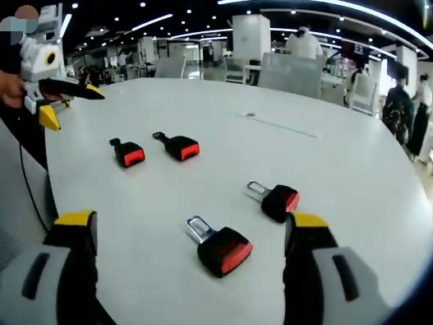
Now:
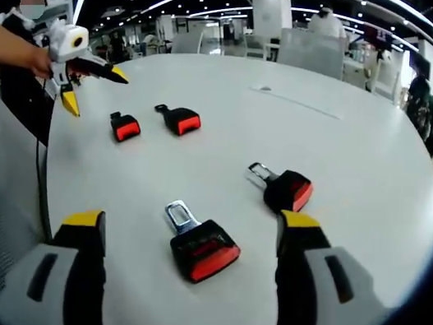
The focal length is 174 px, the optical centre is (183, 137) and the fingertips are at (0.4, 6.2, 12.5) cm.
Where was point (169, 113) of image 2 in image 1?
[168, 140]
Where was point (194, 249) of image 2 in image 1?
[218, 250]
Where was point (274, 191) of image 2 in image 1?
[270, 203]
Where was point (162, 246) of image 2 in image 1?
[186, 254]
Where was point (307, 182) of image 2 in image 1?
[295, 192]
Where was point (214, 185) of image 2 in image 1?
[219, 202]
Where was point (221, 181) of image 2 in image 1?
[225, 198]
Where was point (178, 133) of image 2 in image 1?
[180, 159]
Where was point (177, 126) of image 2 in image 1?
[179, 153]
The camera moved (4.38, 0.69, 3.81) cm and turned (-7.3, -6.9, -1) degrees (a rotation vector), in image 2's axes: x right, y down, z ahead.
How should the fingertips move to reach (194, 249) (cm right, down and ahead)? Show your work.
Same point in image 1: (218, 250)
Lens distortion: too large to triangulate
Depth by eye ≈ 11.7 cm
Right of the camera ≈ 0.9 cm
Down from the camera ≈ 8.9 cm
From the fingertips = (right, down, depth) - fingertips = (0.9, 8.9, 11.7) - (0.4, 6.2, 12.5) = (0.5, 2.7, -0.8) cm
Between the fingers? no
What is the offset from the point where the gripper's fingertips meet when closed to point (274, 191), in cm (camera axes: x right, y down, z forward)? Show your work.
Same point in image 1: (270, 203)
Lens distortion: too large to triangulate
Depth by eye ≈ 16.1 cm
Right of the camera ≈ 9.7 cm
Down from the camera ≈ 5.7 cm
From the fingertips = (right, down, depth) - fingertips = (9.7, 5.7, 16.1) - (0.4, 6.2, 12.5) = (9.3, -0.5, 3.6) cm
Between the fingers? no
